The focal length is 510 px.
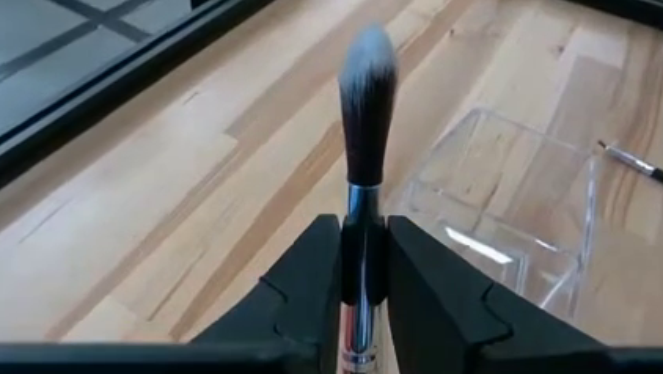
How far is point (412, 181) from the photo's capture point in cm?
30.2

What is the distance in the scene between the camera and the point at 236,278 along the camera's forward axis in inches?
9.88

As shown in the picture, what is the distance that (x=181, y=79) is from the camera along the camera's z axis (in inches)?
13.77

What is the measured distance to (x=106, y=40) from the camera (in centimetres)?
180.5

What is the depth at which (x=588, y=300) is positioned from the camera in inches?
10.17

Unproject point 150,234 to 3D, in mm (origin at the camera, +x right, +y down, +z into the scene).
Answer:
(-94, 25, 263)

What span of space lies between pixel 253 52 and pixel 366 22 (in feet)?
0.336

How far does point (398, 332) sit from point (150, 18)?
207.7cm

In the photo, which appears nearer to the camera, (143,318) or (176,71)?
(143,318)

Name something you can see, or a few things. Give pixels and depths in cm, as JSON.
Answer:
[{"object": "brush", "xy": [365, 104], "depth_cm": 9.4}, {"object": "silvery ferrule", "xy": [357, 324], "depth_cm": 10.6}]

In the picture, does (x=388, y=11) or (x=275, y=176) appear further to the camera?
(x=388, y=11)

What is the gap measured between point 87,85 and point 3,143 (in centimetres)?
6.1

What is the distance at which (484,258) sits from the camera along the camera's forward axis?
270 millimetres

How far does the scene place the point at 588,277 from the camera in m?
0.267

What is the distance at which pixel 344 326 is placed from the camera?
0.107 metres

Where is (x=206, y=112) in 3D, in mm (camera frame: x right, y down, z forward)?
(-82, -49, 329)

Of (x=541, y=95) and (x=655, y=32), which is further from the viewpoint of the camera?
(x=655, y=32)

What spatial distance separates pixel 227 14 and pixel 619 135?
0.298 m
